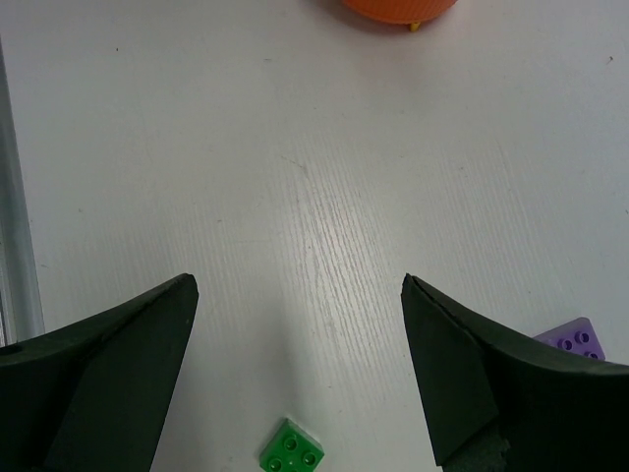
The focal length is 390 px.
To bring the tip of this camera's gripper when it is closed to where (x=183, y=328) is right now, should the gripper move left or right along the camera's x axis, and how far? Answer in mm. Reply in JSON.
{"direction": "left", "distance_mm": 40}

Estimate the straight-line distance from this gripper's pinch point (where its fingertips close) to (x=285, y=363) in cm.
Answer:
15.3

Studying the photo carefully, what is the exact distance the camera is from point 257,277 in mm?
292

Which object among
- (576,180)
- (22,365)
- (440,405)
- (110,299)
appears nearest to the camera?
(22,365)

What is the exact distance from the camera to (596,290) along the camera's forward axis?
32.4cm

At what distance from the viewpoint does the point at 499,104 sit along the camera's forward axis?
34.5 cm

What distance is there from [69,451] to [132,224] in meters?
0.236

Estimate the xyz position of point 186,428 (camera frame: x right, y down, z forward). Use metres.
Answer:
(-0.090, 0.130, 0.267)

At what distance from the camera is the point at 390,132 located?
1.072 ft

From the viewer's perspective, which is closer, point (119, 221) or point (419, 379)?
point (419, 379)

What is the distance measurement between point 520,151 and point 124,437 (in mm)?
359

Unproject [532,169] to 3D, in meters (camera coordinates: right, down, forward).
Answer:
(0.192, -0.064, 0.337)

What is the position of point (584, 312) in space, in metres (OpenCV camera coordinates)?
(0.226, 0.059, 0.319)

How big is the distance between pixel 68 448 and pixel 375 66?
34.2cm

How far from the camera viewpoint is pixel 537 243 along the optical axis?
325 mm

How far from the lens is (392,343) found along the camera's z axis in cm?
29.5

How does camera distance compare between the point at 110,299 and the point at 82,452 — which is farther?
the point at 110,299

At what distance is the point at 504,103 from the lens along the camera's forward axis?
346mm

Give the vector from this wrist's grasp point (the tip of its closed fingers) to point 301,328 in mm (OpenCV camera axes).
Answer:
(-4, 49, 139)

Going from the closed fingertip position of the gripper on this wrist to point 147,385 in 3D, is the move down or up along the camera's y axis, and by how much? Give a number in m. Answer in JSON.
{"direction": "down", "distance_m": 0.024}

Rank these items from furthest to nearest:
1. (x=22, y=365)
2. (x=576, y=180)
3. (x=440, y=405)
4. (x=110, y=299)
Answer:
(x=576, y=180), (x=110, y=299), (x=440, y=405), (x=22, y=365)

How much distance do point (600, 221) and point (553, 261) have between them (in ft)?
0.199

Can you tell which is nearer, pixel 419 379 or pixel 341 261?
pixel 419 379

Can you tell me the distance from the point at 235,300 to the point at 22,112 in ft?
0.720

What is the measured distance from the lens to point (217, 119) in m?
0.310

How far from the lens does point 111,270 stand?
0.918 feet

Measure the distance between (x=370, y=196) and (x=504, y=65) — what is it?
0.610ft
